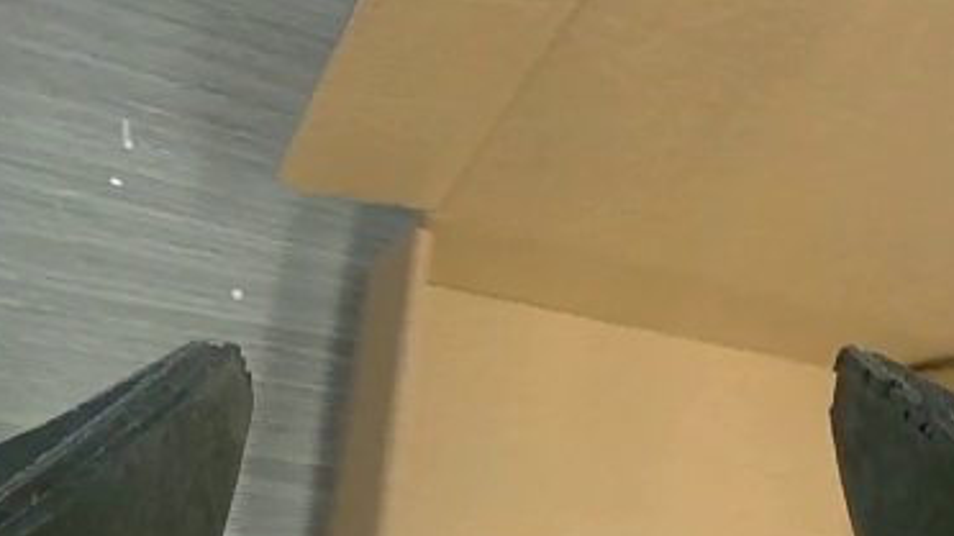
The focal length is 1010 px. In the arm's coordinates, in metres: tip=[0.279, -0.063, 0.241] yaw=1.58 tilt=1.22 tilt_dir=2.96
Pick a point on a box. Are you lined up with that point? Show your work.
Box: pixel (921, 19)
Spot straight below the gripper: (223, 471)
Offset right in the picture ≈ 0.126 m
Offset up in the picture ≈ 0.106 m
Picture right, in the arm's axes = (cos(yaw), sin(yaw)) = (cos(1.58), sin(1.58)) = (-0.009, 1.000)
Picture up, in the arm's axes = (-sin(yaw), cos(yaw)) = (-1.000, -0.009)
Move = offset right × picture right + offset up × picture up = 0.126 × (-0.009, 1.000) + 0.106 × (-1.000, -0.009) = (-0.107, 0.125) m
Target = tip + move = (0.279, -0.063) + (-0.107, 0.125) = (0.172, 0.062) m
Distance to move = √((-0.107)² + 0.125²) = 0.165 m
Lined up (within 0.02 m)? 0.165 ≥ 0.02, so no
